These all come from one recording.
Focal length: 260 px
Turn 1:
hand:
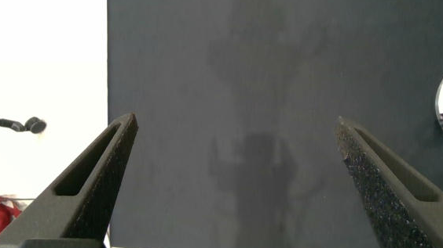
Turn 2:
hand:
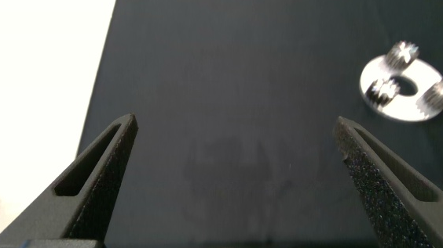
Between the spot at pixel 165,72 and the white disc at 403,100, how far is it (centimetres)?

44.2 cm

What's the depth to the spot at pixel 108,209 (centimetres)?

8.8 cm

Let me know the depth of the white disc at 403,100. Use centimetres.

45.6 cm

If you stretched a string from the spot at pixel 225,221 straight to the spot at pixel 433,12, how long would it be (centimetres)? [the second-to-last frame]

43.4 cm

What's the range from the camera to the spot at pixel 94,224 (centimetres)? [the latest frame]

7.8 cm

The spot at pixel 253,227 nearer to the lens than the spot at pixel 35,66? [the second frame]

yes

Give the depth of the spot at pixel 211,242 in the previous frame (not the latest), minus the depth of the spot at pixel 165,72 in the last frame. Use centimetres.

-10.1 cm

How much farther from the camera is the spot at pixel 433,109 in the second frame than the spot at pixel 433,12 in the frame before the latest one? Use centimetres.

6.7 cm

